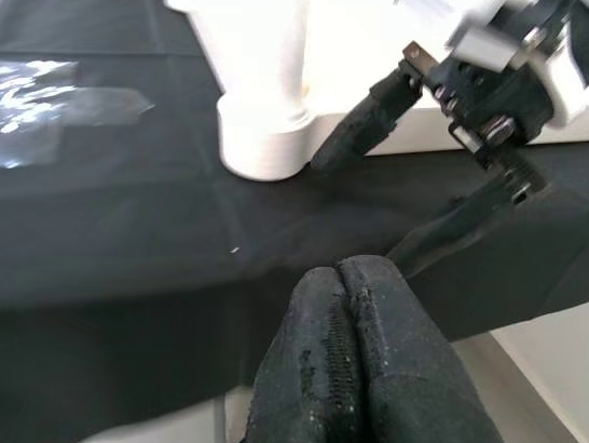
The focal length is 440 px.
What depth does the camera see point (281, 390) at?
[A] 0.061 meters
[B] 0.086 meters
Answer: A
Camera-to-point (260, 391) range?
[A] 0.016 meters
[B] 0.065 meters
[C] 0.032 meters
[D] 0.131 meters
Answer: B
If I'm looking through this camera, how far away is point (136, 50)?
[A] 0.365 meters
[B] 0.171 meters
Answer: A
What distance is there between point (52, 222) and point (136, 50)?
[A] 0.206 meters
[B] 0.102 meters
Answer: A
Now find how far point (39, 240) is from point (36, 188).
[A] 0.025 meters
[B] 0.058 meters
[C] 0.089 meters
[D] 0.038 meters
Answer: D
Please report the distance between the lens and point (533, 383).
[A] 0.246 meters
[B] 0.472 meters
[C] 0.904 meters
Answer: C
